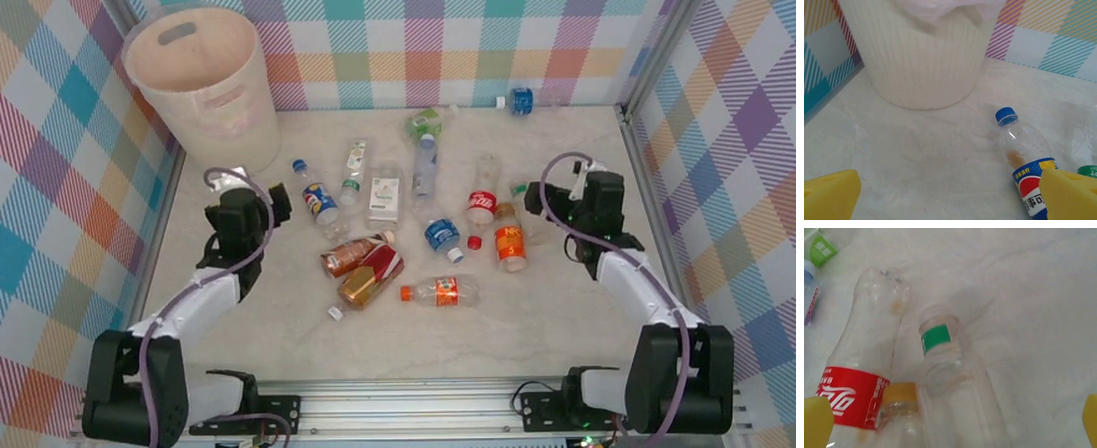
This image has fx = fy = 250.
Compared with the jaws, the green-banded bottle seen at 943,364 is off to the left.
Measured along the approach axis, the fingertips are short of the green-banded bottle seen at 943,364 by 104mm.
